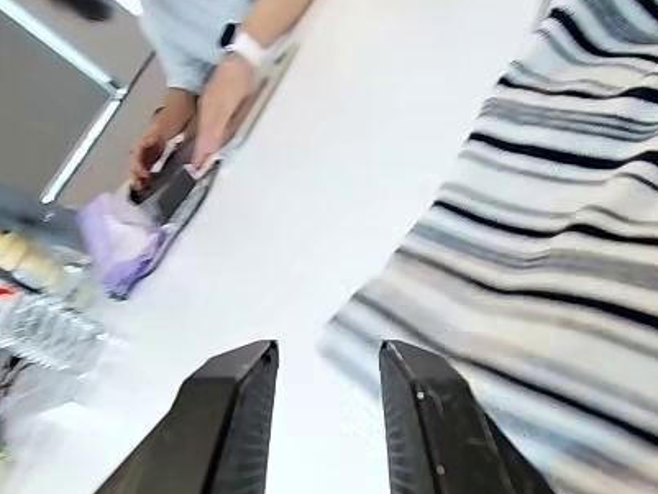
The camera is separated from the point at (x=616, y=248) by 13.3 cm.
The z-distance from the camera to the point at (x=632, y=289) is 12.2 cm.
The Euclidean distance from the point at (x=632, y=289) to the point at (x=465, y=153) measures 10.8 cm.
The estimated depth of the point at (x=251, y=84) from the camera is 76.6 cm.
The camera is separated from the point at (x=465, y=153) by 21.7 cm.
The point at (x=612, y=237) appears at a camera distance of 13.7 cm.
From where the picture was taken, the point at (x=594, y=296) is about 12.7 cm away.
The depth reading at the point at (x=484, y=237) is 18.1 cm.
